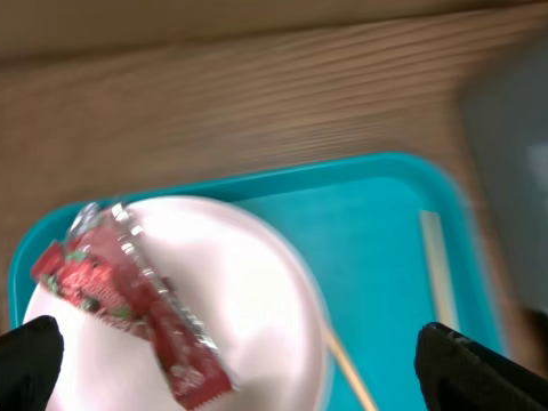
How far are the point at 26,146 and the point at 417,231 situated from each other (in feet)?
0.923

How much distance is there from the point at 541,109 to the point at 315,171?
131mm

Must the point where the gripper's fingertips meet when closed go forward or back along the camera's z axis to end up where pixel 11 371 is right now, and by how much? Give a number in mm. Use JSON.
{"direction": "back", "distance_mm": 24}

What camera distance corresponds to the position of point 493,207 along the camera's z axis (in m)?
0.269

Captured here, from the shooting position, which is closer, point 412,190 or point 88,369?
point 88,369

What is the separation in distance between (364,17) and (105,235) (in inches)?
9.57

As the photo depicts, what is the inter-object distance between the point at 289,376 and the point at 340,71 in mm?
218

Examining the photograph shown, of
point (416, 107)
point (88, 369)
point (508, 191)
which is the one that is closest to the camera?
point (88, 369)

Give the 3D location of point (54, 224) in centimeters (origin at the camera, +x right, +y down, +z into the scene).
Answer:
(-14.4, 1.2, 23.0)

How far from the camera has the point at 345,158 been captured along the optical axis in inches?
10.06

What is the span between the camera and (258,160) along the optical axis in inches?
10.47

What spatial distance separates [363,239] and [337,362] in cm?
8.2

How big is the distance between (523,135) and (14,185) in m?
0.334

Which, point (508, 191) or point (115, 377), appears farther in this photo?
point (508, 191)

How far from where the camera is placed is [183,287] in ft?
0.758

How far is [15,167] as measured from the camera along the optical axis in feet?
0.808

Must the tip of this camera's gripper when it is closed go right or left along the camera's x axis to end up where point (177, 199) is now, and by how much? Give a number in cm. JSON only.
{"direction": "left", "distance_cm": 5.1}

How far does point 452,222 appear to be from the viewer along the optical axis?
260 millimetres

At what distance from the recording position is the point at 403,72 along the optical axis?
0.290 meters

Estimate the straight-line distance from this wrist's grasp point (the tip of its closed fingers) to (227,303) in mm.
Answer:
144

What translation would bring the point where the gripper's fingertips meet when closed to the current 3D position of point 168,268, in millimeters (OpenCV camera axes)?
(-57, 6, 135)

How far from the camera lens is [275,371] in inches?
9.20

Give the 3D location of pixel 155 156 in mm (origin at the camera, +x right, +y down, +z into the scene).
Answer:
(-85, -35, 258)

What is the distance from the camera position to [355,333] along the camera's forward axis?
0.248 metres

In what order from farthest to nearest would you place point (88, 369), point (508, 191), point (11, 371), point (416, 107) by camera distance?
point (416, 107) → point (508, 191) → point (88, 369) → point (11, 371)

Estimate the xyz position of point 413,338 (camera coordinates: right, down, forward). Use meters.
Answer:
(0.091, 0.088, 0.252)

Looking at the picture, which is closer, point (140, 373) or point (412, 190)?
point (140, 373)
